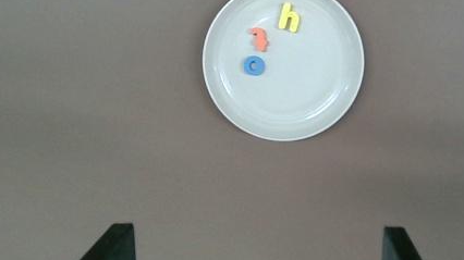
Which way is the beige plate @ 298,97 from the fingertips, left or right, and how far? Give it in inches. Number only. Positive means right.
1.0
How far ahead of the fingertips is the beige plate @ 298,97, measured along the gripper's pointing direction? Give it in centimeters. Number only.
38.4
